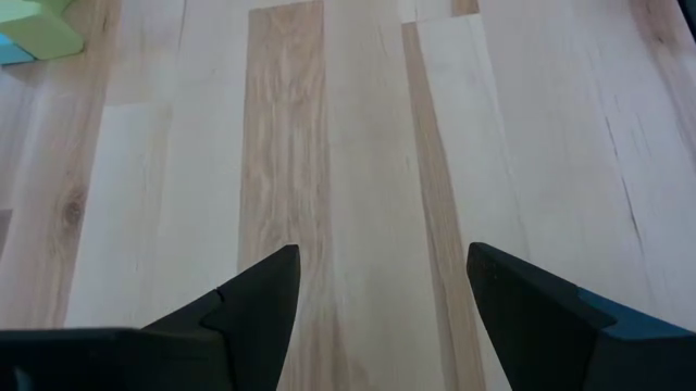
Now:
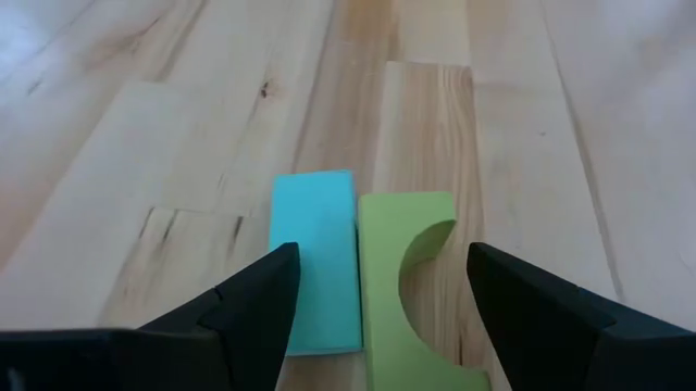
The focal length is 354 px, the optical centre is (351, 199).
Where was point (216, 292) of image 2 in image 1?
on the gripper
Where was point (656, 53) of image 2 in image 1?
out of view
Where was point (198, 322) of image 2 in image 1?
on the gripper
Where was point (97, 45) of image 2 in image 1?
out of view
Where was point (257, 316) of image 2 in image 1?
on the gripper
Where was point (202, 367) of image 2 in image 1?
on the gripper
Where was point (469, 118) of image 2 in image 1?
out of view
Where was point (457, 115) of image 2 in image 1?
out of view
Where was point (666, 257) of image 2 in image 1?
out of view
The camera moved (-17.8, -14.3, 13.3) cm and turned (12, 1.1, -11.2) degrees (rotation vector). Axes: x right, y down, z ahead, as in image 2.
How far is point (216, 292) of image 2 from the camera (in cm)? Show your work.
In image 1: it moves with the camera, so can't triangulate
Depth ≈ 7.3 cm
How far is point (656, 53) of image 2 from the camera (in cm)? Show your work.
In image 1: out of view, so can't triangulate
Depth ≈ 18.2 cm
